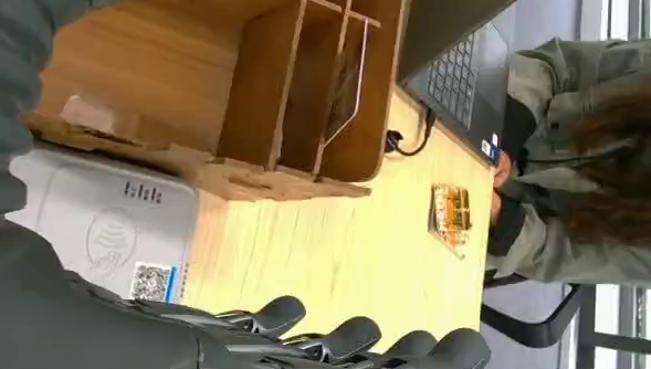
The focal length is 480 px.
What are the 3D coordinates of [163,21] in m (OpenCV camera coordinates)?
(-0.093, -0.094, 0.277)

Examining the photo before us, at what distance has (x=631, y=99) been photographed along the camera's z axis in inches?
28.67

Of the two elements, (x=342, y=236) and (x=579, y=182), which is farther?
(x=579, y=182)

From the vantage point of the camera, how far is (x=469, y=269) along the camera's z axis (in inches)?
24.44

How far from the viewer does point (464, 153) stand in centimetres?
63.0

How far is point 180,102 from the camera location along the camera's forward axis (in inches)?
11.01

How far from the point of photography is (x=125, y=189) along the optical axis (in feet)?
0.883

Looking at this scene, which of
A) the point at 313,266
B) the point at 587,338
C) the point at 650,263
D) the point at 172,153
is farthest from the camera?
the point at 587,338

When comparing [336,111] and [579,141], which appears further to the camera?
[579,141]

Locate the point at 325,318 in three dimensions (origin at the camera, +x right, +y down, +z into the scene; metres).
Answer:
(0.000, 0.118, 0.422)

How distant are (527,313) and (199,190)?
2.639m

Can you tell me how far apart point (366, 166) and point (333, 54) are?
0.066 metres

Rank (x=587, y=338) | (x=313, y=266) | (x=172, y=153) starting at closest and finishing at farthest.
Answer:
1. (x=172, y=153)
2. (x=313, y=266)
3. (x=587, y=338)

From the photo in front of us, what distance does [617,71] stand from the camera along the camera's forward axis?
0.799 meters

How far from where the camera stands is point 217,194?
1.108 feet

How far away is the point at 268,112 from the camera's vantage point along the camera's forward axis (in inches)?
10.21

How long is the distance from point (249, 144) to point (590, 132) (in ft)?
2.366

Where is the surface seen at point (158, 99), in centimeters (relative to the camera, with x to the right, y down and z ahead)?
(-9.4, -4.8, 27.4)

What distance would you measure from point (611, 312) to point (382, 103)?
3.582m

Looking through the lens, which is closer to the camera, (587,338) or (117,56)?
(117,56)

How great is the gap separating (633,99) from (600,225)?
0.209m

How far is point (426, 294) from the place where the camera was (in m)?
0.545

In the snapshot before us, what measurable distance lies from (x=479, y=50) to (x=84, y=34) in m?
0.521
